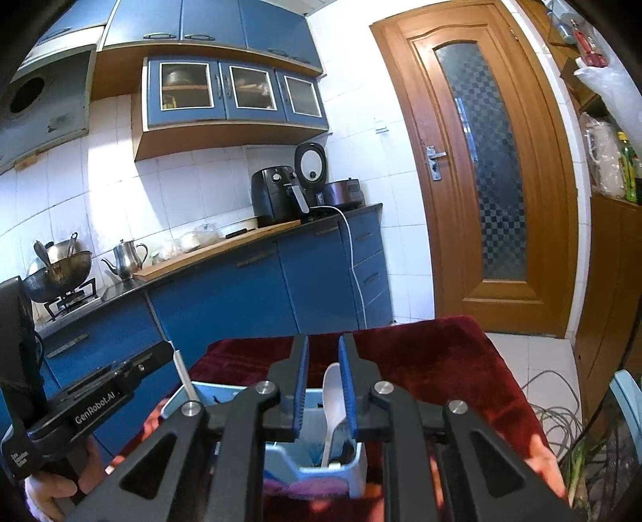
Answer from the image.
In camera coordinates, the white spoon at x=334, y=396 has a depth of 183 mm.
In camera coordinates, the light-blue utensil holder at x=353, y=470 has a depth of 152 mm.
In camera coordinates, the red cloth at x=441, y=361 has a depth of 323 mm.
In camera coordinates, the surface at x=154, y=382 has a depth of 528 mm.
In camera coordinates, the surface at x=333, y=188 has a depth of 1235 mm.
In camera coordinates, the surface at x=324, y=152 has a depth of 1437 mm.
